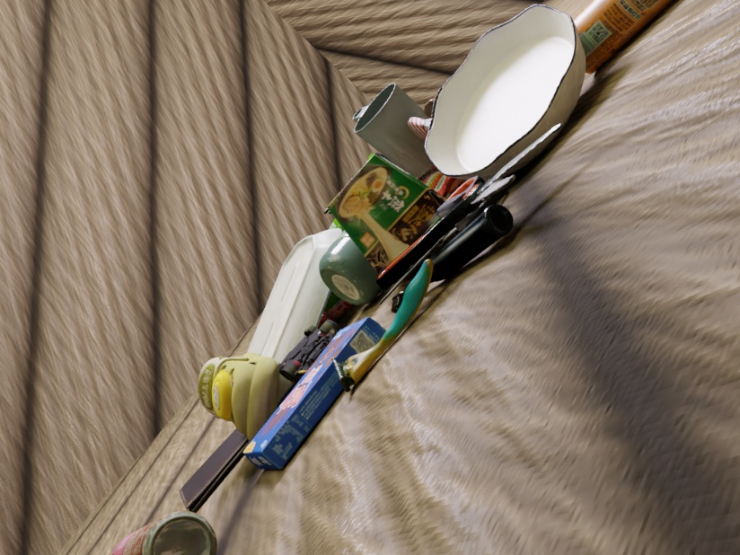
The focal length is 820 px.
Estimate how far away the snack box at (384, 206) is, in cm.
90.0
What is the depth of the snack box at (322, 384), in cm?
77.0
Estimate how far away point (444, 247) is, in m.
0.822
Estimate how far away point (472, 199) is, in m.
0.699
